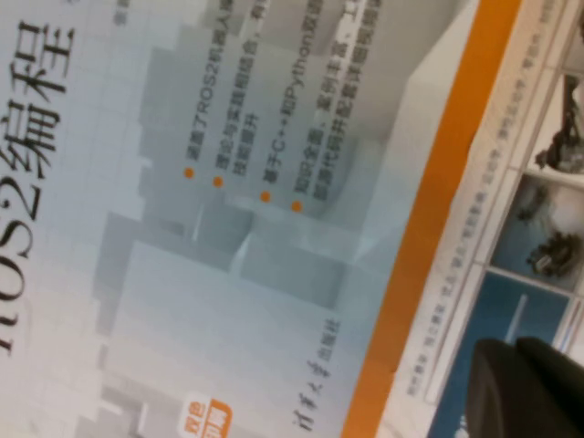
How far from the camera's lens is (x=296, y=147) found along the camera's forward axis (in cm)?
14.6

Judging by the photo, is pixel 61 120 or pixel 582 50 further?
pixel 61 120

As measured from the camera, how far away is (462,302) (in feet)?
0.472

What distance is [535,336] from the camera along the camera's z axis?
5.52 inches

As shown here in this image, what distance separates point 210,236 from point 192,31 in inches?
2.19

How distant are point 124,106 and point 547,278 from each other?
0.121 metres

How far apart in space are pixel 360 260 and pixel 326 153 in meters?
0.029

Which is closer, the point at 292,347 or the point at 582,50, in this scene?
the point at 582,50

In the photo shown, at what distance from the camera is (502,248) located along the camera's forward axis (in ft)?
0.461

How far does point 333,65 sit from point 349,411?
92 mm

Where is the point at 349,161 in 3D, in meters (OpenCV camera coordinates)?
(0.015, -0.018, 0.143)

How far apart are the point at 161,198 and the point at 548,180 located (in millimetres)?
101

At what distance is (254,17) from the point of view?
0.478 ft

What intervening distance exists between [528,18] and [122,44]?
0.106 metres

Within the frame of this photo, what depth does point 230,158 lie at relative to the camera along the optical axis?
0.150 metres

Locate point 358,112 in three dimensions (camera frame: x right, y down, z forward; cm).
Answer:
(1.7, -3.0, 14.1)

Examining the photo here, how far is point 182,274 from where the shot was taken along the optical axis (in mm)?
157

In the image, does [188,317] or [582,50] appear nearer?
[582,50]

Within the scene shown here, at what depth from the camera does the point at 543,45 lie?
0.134m

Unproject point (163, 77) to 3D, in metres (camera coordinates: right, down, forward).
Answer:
(-0.035, -0.042, 0.153)

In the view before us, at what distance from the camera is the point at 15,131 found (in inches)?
6.53
